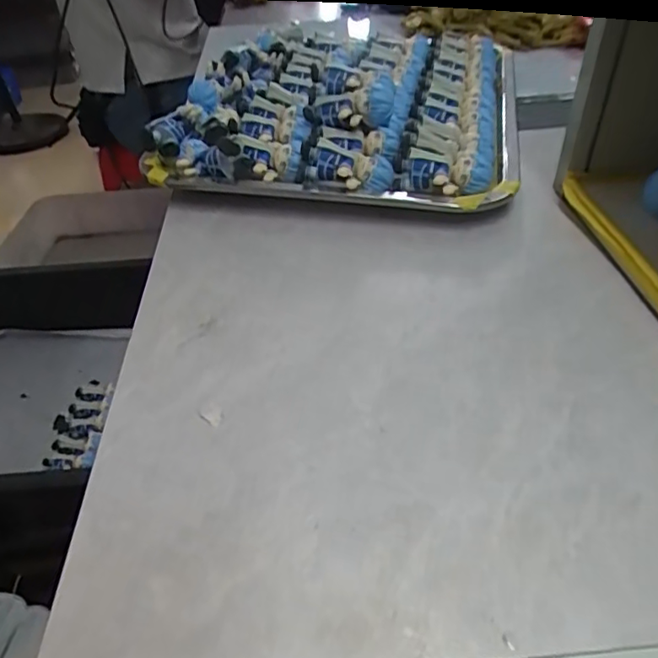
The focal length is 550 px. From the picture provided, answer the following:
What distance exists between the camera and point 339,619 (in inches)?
6.79

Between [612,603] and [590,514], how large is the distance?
0.103ft

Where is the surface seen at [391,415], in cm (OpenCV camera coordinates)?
(2.7, 3.7, 23.3)

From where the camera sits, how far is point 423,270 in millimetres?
308

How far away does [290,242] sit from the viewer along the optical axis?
0.337 metres

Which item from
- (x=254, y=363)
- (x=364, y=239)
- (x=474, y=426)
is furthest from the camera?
(x=364, y=239)

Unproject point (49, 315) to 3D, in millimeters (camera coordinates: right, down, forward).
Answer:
(-433, -22, 851)

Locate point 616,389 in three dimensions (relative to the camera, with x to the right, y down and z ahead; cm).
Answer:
(12.5, 2.6, 23.8)

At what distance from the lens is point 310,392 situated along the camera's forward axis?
24.5 cm

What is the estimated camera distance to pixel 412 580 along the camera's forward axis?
181 mm

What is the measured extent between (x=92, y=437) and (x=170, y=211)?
0.430m

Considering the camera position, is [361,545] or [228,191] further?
[228,191]

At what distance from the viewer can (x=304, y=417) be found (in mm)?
235

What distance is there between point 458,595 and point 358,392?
0.304 feet

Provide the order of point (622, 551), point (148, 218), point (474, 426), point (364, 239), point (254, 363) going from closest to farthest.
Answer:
point (622, 551), point (474, 426), point (254, 363), point (364, 239), point (148, 218)

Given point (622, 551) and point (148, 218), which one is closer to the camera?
point (622, 551)

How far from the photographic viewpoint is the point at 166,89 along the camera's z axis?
3.383 feet

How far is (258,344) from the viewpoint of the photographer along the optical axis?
0.893ft

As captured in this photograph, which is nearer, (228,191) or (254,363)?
(254,363)

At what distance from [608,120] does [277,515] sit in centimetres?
30.8

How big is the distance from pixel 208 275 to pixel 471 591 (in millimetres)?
215

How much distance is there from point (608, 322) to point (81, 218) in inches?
42.74

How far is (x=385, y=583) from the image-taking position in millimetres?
180
